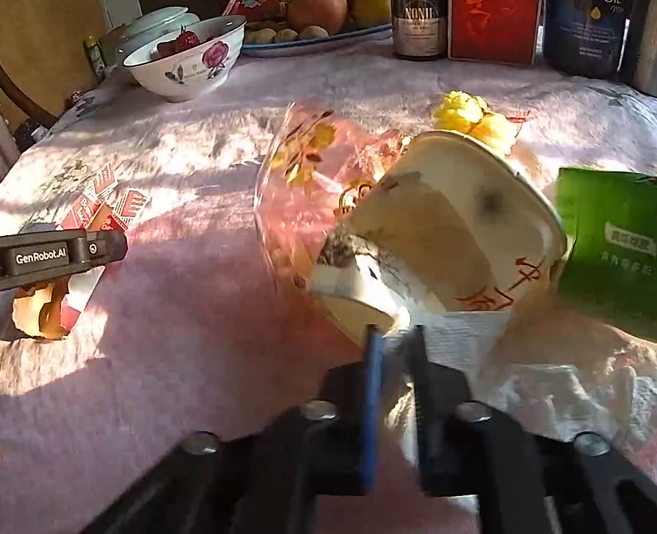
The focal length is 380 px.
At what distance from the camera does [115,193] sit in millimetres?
275

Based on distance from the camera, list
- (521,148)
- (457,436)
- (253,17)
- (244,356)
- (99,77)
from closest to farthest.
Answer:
1. (457,436)
2. (244,356)
3. (521,148)
4. (253,17)
5. (99,77)

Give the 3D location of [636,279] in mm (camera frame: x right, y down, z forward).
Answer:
(108, 7, 104)

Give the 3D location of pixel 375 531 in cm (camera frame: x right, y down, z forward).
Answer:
(1.2, 9.4, 11.2)

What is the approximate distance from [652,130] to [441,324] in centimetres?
28.2

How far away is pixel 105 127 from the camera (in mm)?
383

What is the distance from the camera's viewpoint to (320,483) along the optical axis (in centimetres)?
6.9

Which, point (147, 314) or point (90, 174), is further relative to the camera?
point (90, 174)

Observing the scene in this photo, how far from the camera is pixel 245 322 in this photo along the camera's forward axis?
180 millimetres

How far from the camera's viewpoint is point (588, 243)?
0.117m

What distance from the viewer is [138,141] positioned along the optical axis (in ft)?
1.092

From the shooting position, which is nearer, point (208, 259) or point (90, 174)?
point (208, 259)

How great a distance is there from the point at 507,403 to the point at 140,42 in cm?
55.7

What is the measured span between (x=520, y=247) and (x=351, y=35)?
37.2 centimetres

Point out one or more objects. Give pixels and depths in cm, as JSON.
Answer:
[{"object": "crumpled paper cup", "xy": [450, 222], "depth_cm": 13.1}]

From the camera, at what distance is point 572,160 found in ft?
0.703

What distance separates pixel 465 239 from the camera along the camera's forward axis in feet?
0.427

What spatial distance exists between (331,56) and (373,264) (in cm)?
34.8
